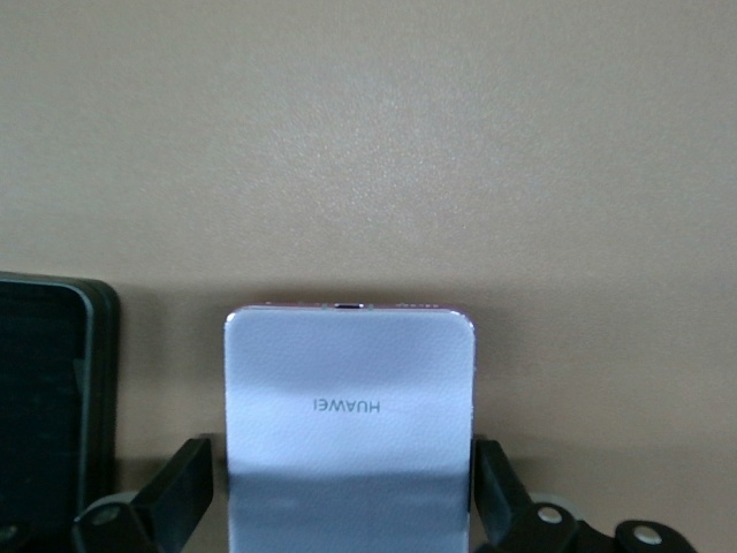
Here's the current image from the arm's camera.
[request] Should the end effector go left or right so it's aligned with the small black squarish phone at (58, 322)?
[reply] left
